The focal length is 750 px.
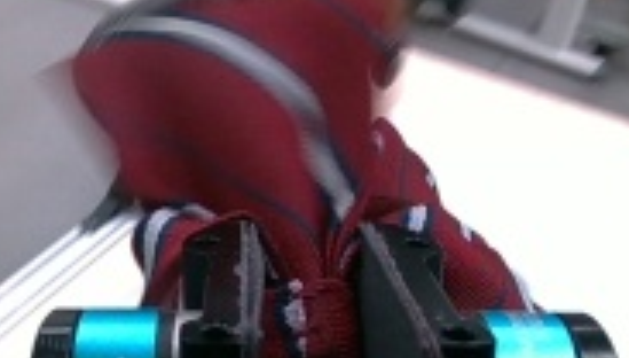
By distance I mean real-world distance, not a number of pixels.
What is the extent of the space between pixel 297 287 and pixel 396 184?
36 millimetres

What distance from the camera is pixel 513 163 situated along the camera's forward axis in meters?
0.481

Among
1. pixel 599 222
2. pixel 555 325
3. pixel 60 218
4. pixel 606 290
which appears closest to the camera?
pixel 555 325

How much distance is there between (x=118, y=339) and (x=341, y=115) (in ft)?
0.184

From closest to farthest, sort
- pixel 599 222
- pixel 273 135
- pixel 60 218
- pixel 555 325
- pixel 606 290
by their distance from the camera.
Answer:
pixel 555 325 → pixel 273 135 → pixel 606 290 → pixel 599 222 → pixel 60 218

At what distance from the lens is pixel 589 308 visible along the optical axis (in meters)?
0.385

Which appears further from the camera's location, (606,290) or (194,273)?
(606,290)

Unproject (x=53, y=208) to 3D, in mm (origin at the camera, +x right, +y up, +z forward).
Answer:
(-493, -54, 1365)

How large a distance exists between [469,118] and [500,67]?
4.845 feet

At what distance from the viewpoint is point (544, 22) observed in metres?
1.986

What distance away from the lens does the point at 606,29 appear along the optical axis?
203.9cm

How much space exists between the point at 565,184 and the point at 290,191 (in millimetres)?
392

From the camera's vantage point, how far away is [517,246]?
41.7 centimetres

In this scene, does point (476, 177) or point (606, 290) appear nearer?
point (606, 290)

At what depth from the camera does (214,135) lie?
0.370ft

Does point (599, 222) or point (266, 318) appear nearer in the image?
point (266, 318)

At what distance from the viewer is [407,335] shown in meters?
0.082

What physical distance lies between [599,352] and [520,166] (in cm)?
41.0

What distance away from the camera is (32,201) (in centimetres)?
137.5

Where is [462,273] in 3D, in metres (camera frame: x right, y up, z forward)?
(0.023, -0.015, 0.122)

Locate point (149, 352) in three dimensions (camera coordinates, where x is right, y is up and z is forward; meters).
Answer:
(-0.018, -0.019, 0.080)

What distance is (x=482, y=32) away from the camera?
209.8 centimetres
